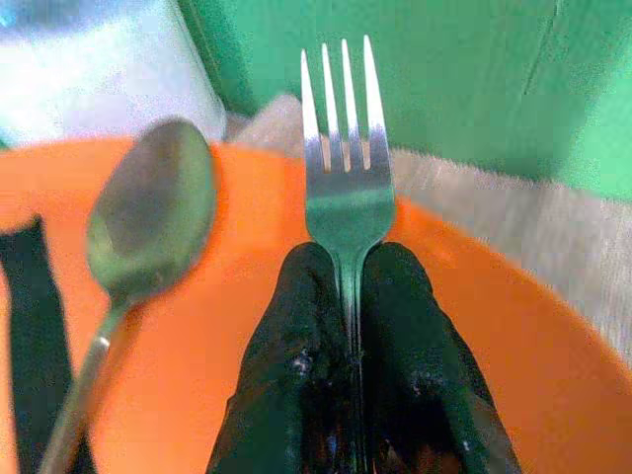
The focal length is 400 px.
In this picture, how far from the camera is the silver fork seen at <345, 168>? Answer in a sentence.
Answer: From where the picture was taken, the silver fork seen at <345, 168> is about 10.8 centimetres away.
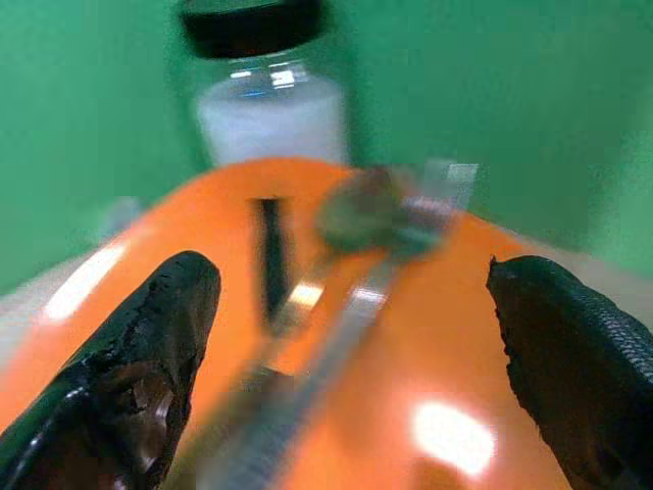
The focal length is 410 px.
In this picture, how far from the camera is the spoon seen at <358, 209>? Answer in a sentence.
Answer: From where the picture was taken, the spoon seen at <358, 209> is about 21.8 centimetres away.
